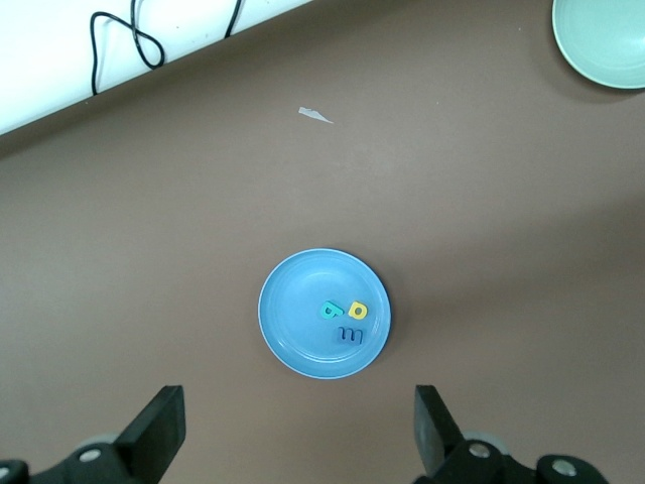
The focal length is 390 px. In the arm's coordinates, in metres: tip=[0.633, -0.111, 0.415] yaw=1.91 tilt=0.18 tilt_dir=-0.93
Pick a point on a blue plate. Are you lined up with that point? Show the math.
Blue plate: pixel (297, 312)
Where the gripper would land: (367, 248)
Gap right in the picture ~ -0.104 m
Gap up in the picture ~ -0.098 m
Picture right, in the arm's axes = (cos(yaw), sin(yaw)) = (cos(1.91), sin(1.91)) = (-0.333, 0.943)
Picture up, in the arm's axes = (-sin(yaw), cos(yaw)) = (-0.943, -0.333)
Move = gap right * picture right + gap up * picture up = -0.104 * (-0.333, 0.943) + (-0.098) * (-0.943, -0.333) = (0.127, -0.065) m
Goal = tip + move = (0.633, -0.111) + (0.127, -0.065) = (0.760, -0.176) m
Distance to move = sqrt(0.127**2 + (-0.065)**2) = 0.143 m
Lined up (within 0.02 m)? 0.143 >= 0.02, so no
